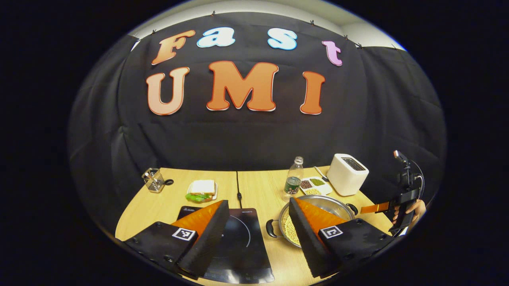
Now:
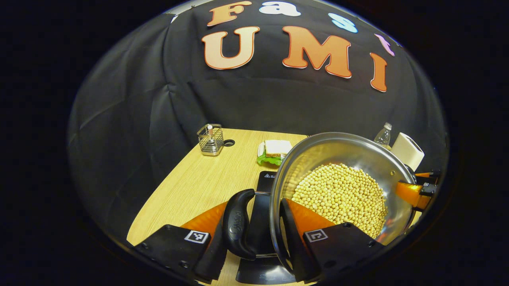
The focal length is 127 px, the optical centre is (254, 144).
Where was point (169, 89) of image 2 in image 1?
[123, 131]
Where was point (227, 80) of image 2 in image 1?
[166, 125]
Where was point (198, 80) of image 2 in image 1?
[145, 124]
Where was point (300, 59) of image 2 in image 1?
[222, 100]
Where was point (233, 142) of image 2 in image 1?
[172, 181]
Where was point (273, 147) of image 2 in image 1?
[198, 187]
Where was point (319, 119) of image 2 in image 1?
[247, 154]
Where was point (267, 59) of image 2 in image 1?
[195, 103]
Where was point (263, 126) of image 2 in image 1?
[199, 164]
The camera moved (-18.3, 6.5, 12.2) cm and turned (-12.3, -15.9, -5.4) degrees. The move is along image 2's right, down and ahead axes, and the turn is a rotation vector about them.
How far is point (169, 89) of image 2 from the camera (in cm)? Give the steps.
Same point in image 1: (123, 131)
Lens distortion: too large to triangulate
Depth ≈ 61.0 cm
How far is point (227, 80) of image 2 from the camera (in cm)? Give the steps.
Same point in image 1: (166, 125)
Lens distortion: too large to triangulate
Depth ≈ 57.3 cm
